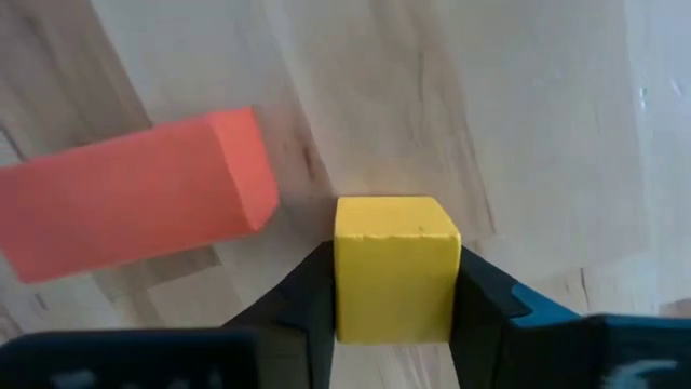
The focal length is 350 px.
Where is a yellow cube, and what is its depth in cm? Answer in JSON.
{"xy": [396, 265], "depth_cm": 8.3}
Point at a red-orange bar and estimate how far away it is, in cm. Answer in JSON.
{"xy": [131, 200], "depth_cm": 7.9}
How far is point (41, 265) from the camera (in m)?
0.084
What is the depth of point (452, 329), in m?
0.085
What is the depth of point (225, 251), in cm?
11.5
